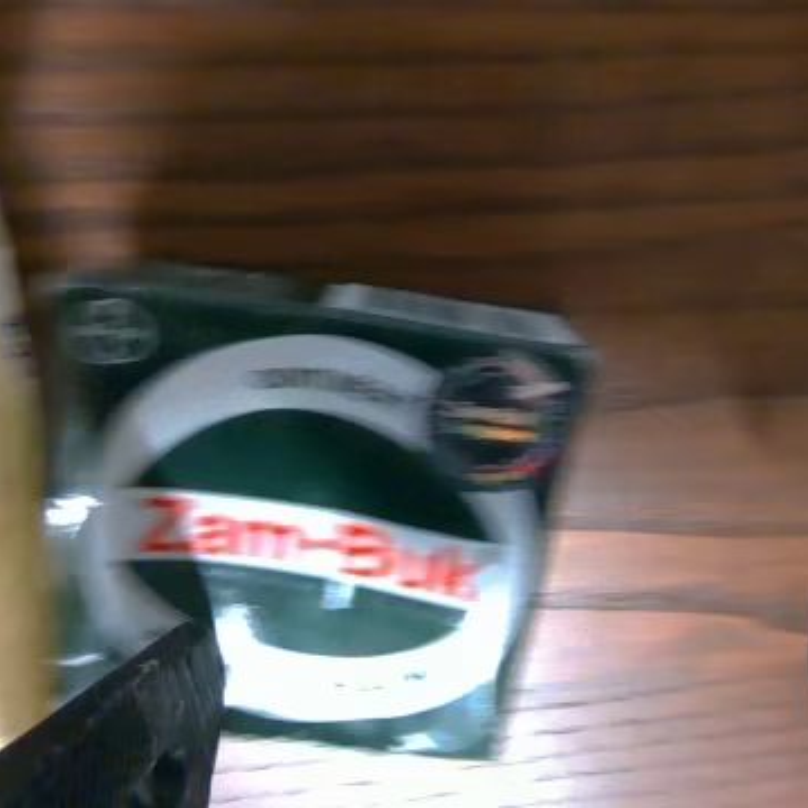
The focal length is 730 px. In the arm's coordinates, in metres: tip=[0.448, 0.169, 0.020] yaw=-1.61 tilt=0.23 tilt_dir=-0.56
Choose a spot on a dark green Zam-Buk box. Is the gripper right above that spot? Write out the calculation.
Dark green Zam-Buk box: pixel (310, 436)
Going straight down, the gripper lands at: (488, 655)
Gap right in the image ≈ -0.022 m
Gap up in the image ≈ 0.031 m
Image right, in the arm's axes = (cos(yaw), sin(yaw)) = (cos(-1.61), sin(-1.61)) = (-0.039, -0.999)
Image up, in the arm's axes = (-sin(yaw), cos(yaw)) = (0.999, -0.039)
Move = gap right × image right + gap up × image up = -0.022 × (-0.039, -0.999) + 0.031 × (0.999, -0.039) = (0.032, 0.021) m
Target = tip + move = (0.448, 0.169) + (0.032, 0.021) = (0.480, 0.190) m
Length of the move = √(0.032² + 0.021²) = 0.038 m
Lined up (within 0.02 m)? 0.038 ≥ 0.02, so no
